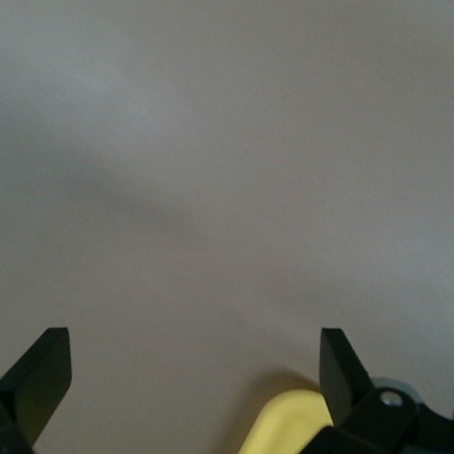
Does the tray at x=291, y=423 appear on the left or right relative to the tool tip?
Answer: Right for the tray at x=291, y=423.
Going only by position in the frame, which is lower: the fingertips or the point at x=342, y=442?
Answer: The point at x=342, y=442 is lower in the frame.
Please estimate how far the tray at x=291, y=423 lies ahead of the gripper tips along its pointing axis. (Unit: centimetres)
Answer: About 18.0 centimetres, forward only.
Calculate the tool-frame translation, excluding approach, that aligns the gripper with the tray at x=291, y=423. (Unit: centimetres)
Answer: The gripper should go 6.8 centimetres right and 14.7 centimetres down.
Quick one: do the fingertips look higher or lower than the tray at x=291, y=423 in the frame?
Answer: In the frame, the fingertips appear higher than the tray at x=291, y=423.
